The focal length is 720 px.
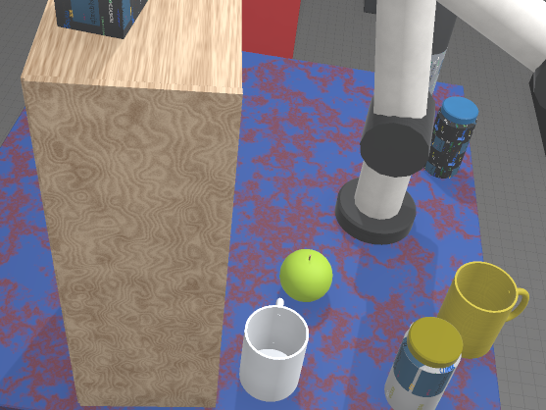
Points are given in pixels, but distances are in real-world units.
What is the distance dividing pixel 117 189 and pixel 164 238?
0.077 metres

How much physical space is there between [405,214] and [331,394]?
34.4cm

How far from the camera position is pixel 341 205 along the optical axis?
1.180m

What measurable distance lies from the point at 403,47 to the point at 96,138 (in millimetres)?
483

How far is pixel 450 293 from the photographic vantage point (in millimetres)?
1003

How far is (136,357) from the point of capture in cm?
85.6

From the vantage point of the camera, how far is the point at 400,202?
3.798 ft

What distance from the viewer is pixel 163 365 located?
870 millimetres

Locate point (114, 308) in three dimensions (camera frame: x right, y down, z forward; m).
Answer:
(-0.171, 0.112, 0.785)

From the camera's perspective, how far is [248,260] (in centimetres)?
112.5

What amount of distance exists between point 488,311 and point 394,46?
37.3 cm

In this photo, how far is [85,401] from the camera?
3.032 feet

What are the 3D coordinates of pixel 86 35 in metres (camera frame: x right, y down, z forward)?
(-0.160, -0.145, 0.620)

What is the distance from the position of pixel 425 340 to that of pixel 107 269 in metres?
0.398

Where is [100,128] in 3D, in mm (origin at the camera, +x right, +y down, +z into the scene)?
(-144, -64, 605)

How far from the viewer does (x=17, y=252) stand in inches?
42.99

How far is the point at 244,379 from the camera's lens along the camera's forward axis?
3.137 ft
